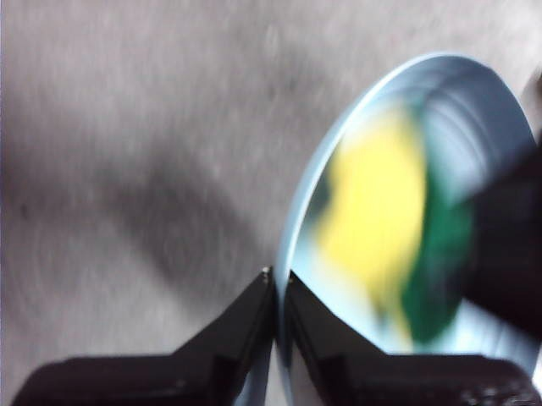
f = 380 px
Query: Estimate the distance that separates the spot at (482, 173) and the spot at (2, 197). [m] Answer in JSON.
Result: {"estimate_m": 0.252}
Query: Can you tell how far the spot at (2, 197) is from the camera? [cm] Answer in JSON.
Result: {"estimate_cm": 20.8}
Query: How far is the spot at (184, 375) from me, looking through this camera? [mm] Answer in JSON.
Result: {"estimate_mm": 54}
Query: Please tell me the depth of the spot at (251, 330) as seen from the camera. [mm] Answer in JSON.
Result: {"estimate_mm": 89}
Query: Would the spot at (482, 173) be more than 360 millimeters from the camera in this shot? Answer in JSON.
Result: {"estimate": false}
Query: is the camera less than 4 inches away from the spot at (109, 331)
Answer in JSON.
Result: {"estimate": false}
